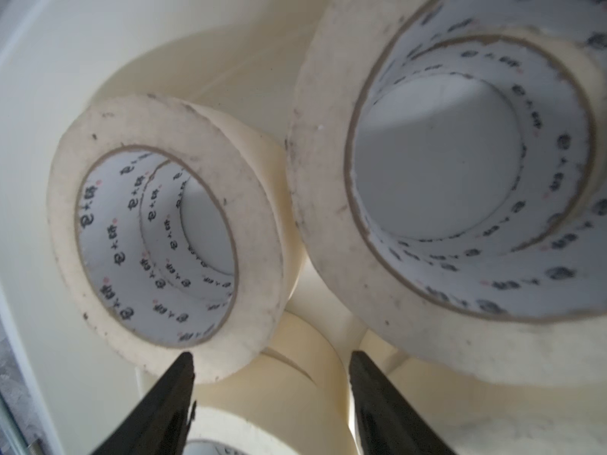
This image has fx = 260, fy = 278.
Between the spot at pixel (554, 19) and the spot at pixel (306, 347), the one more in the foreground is the spot at pixel (554, 19).
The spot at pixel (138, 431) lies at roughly 58 mm from the camera.
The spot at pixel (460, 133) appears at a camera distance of 134 mm.
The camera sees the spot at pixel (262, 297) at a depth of 95 mm.
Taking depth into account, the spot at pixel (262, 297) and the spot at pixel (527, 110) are 135 mm apart.
